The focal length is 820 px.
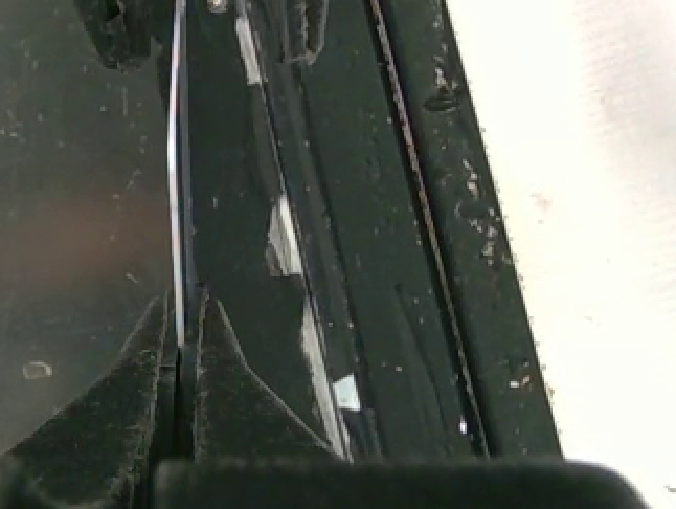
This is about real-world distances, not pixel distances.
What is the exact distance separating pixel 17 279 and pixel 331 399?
0.742ft

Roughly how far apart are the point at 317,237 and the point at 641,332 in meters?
0.143

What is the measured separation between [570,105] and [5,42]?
0.348 meters

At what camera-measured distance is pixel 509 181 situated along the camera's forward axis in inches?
13.74

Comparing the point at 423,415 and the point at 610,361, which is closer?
the point at 610,361

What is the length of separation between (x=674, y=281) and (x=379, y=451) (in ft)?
0.472

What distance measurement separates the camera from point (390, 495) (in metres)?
0.034

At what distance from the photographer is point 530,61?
1.127 feet

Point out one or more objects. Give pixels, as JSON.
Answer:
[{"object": "card", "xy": [172, 156]}]

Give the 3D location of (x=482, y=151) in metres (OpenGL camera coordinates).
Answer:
(0.060, 0.044, -0.356)

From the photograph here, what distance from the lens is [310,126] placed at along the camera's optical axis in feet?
1.288

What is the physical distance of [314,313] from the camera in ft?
1.296

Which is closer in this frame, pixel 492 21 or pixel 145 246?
pixel 492 21

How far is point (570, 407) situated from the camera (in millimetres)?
341

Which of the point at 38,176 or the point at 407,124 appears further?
the point at 38,176

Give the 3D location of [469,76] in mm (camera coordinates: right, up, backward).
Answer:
(55, 76, -355)

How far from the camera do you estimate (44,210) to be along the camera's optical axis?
1.573 ft

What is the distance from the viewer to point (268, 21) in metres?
0.400
